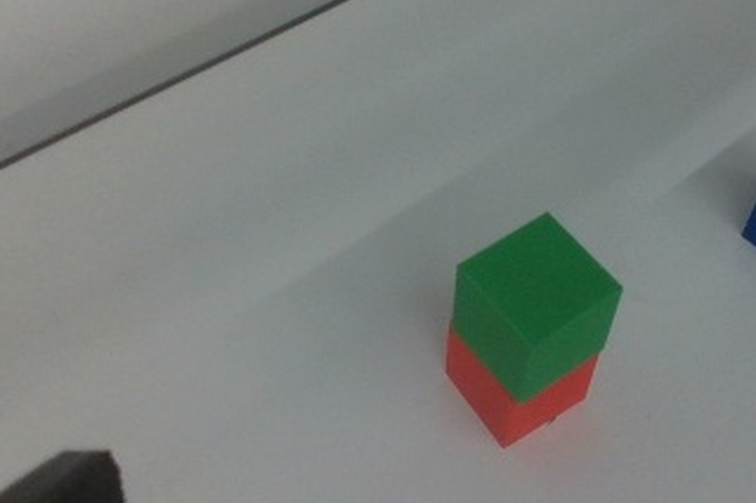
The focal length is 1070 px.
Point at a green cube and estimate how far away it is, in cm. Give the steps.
Position in the image: (535, 294)
Endpoints: (477, 353), (589, 255)
Size in pixels = √((589 − 477)² + (353 − 255)²) = 149 px
Actual size ≈ 6.5 cm
Distance = focal length × actual size ÷ size in pixels = 1070 × 6.5 ÷ 149 = 46.7 cm
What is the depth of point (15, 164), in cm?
58.2
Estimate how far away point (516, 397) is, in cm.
46.2
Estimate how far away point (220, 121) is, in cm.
61.2
